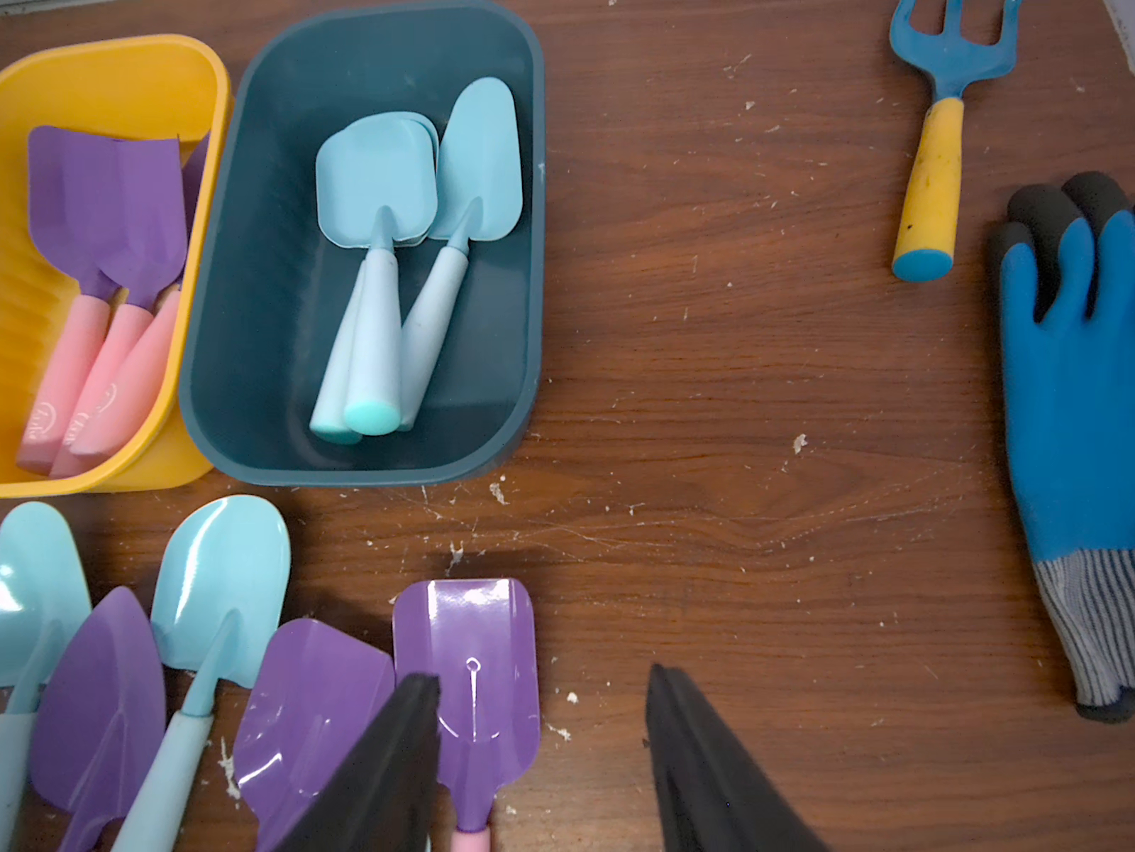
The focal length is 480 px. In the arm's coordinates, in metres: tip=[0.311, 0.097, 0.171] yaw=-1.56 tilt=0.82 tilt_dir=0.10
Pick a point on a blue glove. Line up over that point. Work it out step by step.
Blue glove: pixel (1089, 268)
Where the gripper would land: (563, 653)
Offset right in the picture ≈ 0.267 m
Offset up in the picture ≈ 0.170 m
Picture right, in the arm's axes = (cos(yaw), sin(yaw)) = (cos(-1.56), sin(-1.56)) = (0.011, -1.000)
Picture up, in the arm's axes = (-sin(yaw), cos(yaw)) = (1.000, 0.011)
Move = offset right · picture right + offset up · picture up = 0.267 · (0.011, -1.000) + 0.170 · (1.000, 0.011) = (0.173, -0.265) m
New position = tip + move = (0.311, 0.097) + (0.173, -0.265) = (0.484, -0.168) m
Distance to move = √(0.173² + (-0.265)²) = 0.316 m
Lined up before moving (within 0.02 m)? 0.316 ≥ 0.02, so no
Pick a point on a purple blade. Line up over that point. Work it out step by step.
Purple blade: pixel (328, 679)
Where the gripper would land: (563, 653)
Offset right in the picture ≈ -0.113 m
Offset up in the picture ≈ -0.011 m
Picture right, in the arm's axes = (cos(yaw), sin(yaw)) = (cos(-1.56), sin(-1.56)) = (0.011, -1.000)
Picture up, in the arm's axes = (-sin(yaw), cos(yaw)) = (1.000, 0.011)
Move = offset right · picture right + offset up · picture up = -0.113 · (0.011, -1.000) + (-0.011) · (1.000, 0.011) = (-0.012, 0.113) m
New position = tip + move = (0.311, 0.097) + (-0.012, 0.113) = (0.299, 0.210) m
Distance to move = √((-0.012)² + 0.113²) = 0.114 m
Lined up before moving (within 0.02 m)? 0.114 ≥ 0.02, so no
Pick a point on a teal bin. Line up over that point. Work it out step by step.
Teal bin: pixel (360, 63)
Where the gripper would land: (563, 653)
Offset right in the picture ≈ -0.112 m
Offset up in the picture ≈ 0.303 m
Picture right, in the arm's axes = (cos(yaw), sin(yaw)) = (cos(-1.56), sin(-1.56)) = (0.011, -1.000)
Picture up, in the arm's axes = (-sin(yaw), cos(yaw)) = (1.000, 0.011)
Move = offset right · picture right + offset up · picture up = -0.112 · (0.011, -1.000) + 0.303 · (1.000, 0.011) = (0.302, 0.115) m
New position = tip + move = (0.311, 0.097) + (0.302, 0.115) = (0.613, 0.212) m
Distance to move = √(0.302² + 0.115²) = 0.323 m
Lined up before moving (within 0.02 m)? 0.323 ≥ 0.02, so no
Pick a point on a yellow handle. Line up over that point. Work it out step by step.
Yellow handle: pixel (923, 255)
Where the gripper would land: (563, 653)
Offset right in the picture ≈ 0.196 m
Offset up in the picture ≈ 0.185 m
Picture right, in the arm's axes = (cos(yaw), sin(yaw)) = (cos(-1.56), sin(-1.56)) = (0.011, -1.000)
Picture up, in the arm's axes = (-sin(yaw), cos(yaw)) = (1.000, 0.011)
Move = offset right · picture right + offset up · picture up = 0.196 · (0.011, -1.000) + 0.185 · (1.000, 0.011) = (0.187, -0.194) m
New position = tip + move = (0.311, 0.097) + (0.187, -0.194) = (0.498, -0.097) m
Distance to move = √(0.187² + (-0.194)²) = 0.269 m
Lined up before moving (within 0.02 m)? 0.269 ≥ 0.02, so no
